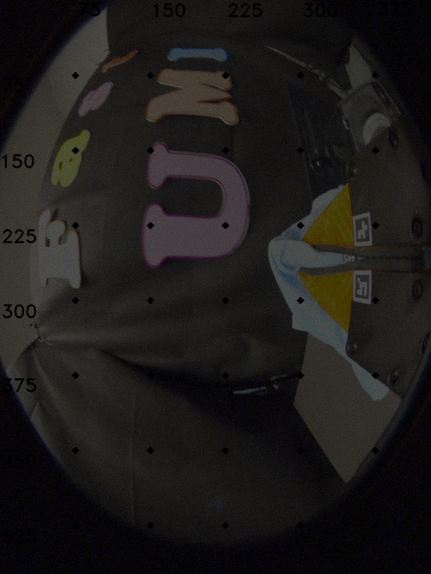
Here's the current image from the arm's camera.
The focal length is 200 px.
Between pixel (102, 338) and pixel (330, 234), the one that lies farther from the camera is pixel (102, 338).
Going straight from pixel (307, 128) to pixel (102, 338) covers 81.5 centimetres.
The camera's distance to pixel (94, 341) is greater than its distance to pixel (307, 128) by 22.6 centimetres.
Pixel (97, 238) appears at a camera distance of 44.5 centimetres.
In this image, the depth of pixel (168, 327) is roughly 50.3 centimetres.
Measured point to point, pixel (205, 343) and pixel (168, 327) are 12.0 centimetres apart.
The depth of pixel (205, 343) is 52.3 centimetres.
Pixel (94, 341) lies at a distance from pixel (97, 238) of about 31.4 centimetres.
